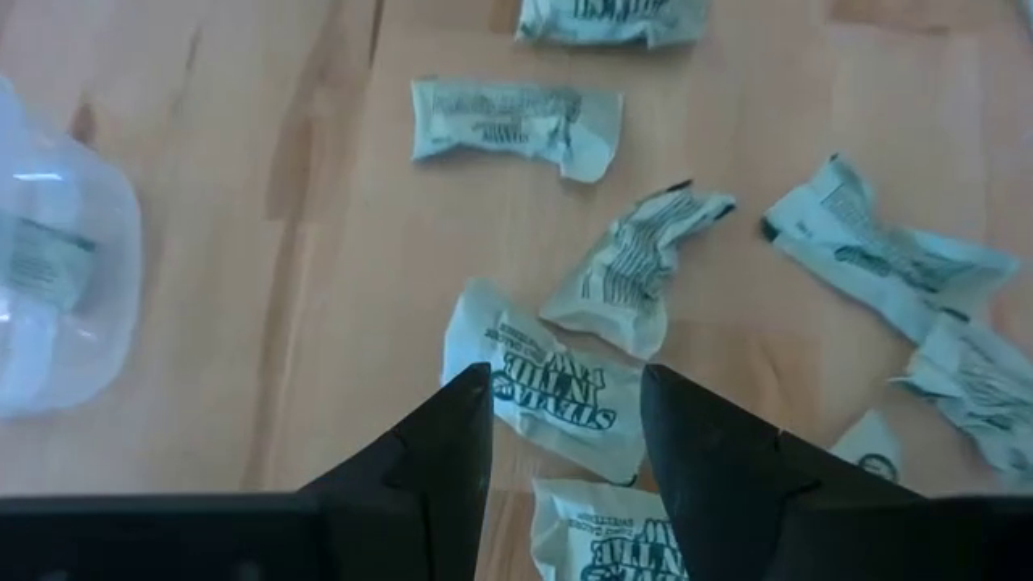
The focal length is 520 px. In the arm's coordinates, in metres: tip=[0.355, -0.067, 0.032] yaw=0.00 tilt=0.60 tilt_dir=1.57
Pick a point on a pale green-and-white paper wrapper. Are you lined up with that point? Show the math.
Pale green-and-white paper wrapper: at (565, 392)
Spot straight below the gripper: (562, 392)
Error right in the picture ≈ 0.001 m
Error up in the picture ≈ 0.000 m
Picture right, in the arm's axes = (cos(yaw), sin(yaw)) = (cos(0.00), sin(0.00)) = (1.000, 0.000)
Picture up, in the arm's axes = (-sin(yaw), cos(yaw)) = (0.000, 1.000)
Move = error right · picture right + error up · picture up = 0.001 · (1.000, 0.000) + 0.000 · (0.000, 1.000) = (0.001, 0.000) m
Goal = tip + move = (0.355, -0.067) + (0.001, 0.000) = (0.356, -0.067) m
Distance to move = √(0.001² + 0.000²) = 0.001 m
Lined up (within 0.02 m)? 0.001 < 0.02, so yes
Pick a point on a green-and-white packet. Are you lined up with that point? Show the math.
Green-and-white packet: at (554, 123)
Spot straight below the gripper: (562, 392)
Error right in the picture ≈ -0.001 m
Error up in the picture ≈ 0.070 m
Picture right, in the arm's axes = (cos(yaw), sin(yaw)) = (cos(0.00), sin(0.00)) = (1.000, 0.000)
Picture up, in the arm's axes = (-sin(yaw), cos(yaw)) = (0.000, 1.000)
Move = error right · picture right + error up · picture up = -0.001 · (1.000, 0.000) + 0.070 · (0.000, 1.000) = (-0.001, 0.070) m
Goal = tip + move = (0.355, -0.067) + (-0.001, 0.070) = (0.354, 0.003) m
Distance to move = √((-0.001)² + 0.070²) = 0.070 m
Lined up (within 0.02 m)? 0.070 ≥ 0.02, so no
